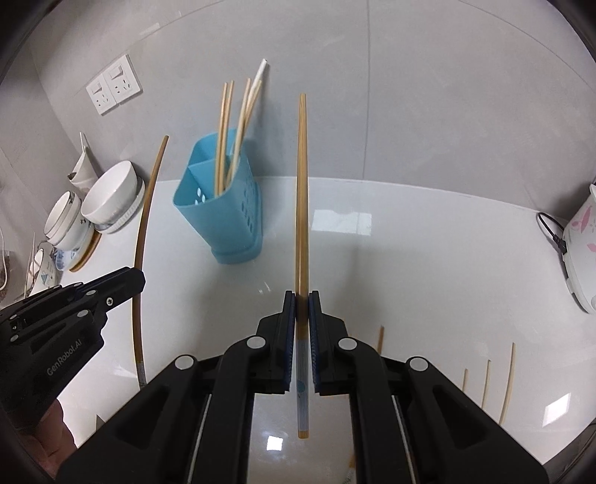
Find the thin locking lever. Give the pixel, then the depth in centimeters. No thin locking lever in this image
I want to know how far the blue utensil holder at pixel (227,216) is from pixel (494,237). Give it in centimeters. 43.7 cm
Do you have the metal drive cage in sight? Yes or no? No
